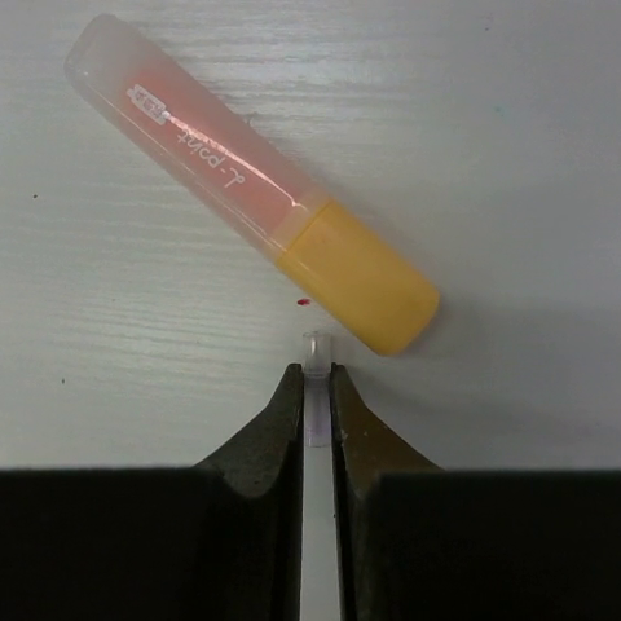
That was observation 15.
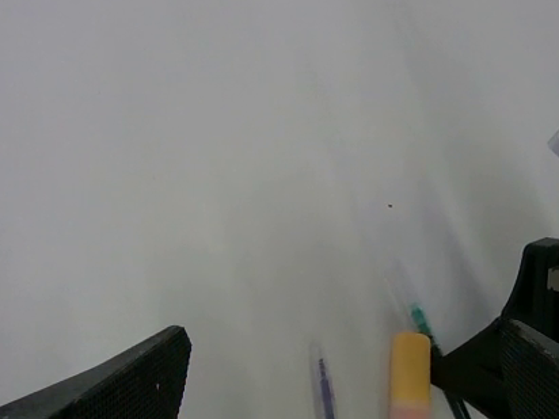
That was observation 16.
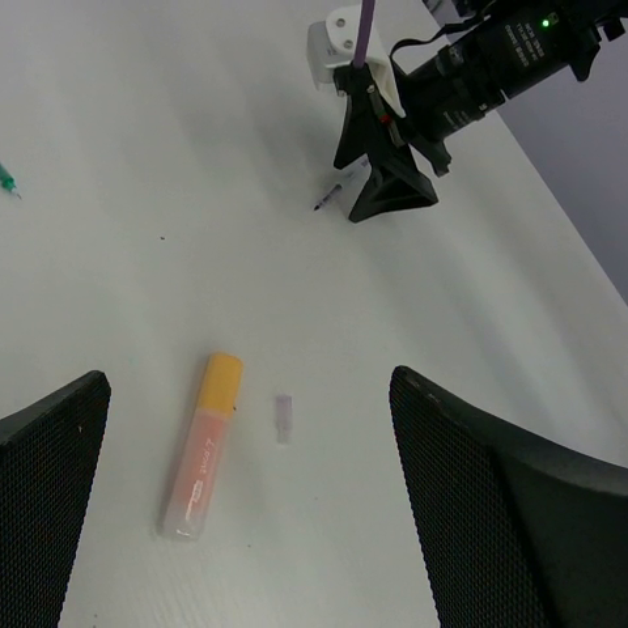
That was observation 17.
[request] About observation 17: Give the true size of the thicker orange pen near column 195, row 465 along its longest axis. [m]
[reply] roughly 0.116 m
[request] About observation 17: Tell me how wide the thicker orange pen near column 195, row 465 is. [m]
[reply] roughly 0.023 m
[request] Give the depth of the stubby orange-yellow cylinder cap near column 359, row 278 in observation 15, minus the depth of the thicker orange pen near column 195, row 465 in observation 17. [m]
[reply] -0.175 m
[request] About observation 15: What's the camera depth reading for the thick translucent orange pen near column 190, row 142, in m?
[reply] roughly 0.129 m
